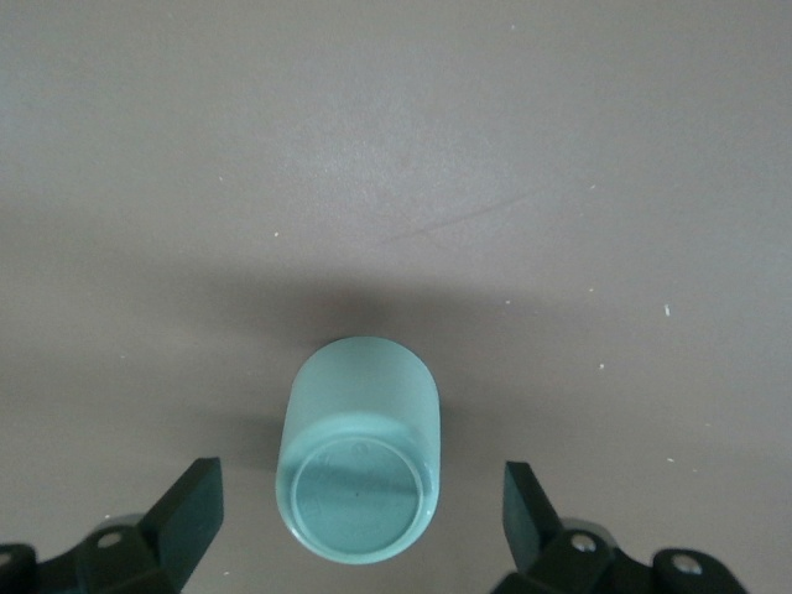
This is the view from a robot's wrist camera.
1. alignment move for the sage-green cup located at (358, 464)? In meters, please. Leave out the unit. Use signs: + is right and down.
(-0.003, -0.005)
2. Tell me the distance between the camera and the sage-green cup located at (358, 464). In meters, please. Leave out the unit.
0.160
